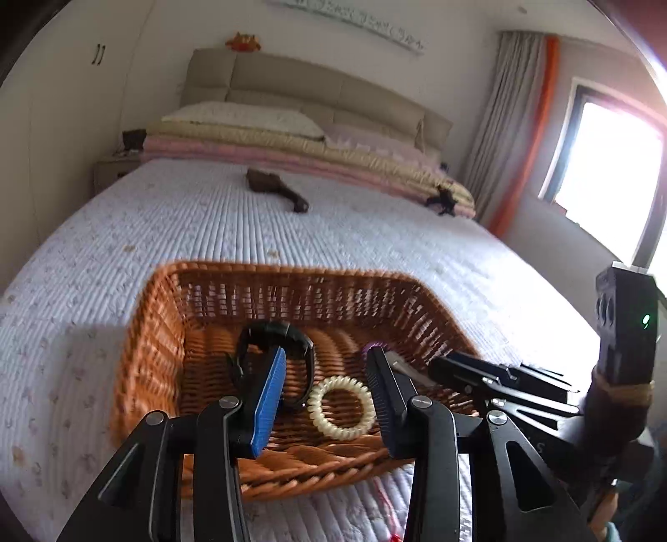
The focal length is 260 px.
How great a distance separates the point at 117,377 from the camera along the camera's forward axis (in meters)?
0.104

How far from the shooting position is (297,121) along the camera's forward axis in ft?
3.167

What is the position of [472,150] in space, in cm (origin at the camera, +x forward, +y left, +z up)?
(179.7, -128.9, 120.2)

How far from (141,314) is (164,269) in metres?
0.055

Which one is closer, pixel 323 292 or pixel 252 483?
pixel 252 483

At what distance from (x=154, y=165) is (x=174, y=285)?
75.4 centimetres

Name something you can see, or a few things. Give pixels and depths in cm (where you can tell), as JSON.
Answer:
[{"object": "black watch", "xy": [292, 334], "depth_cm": 18.1}, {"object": "white quilt", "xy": [167, 234], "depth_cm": 34.8}, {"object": "cream coil hair tie", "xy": [341, 407]}, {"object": "brown woven basket", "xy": [150, 346], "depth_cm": 14.0}]

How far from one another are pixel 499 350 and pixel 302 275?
0.337 m

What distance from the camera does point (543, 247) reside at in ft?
4.501

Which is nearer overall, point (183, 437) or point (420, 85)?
point (183, 437)

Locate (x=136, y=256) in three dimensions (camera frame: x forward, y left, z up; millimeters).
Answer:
(282, 265, 40)

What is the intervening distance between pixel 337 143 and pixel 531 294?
0.957m

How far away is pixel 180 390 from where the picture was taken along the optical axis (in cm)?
16.2

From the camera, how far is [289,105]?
1239 mm

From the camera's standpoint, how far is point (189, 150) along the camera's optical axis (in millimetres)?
778

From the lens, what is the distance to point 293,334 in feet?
0.598

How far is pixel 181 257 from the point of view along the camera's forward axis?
0.311m

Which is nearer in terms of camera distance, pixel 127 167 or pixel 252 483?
pixel 252 483
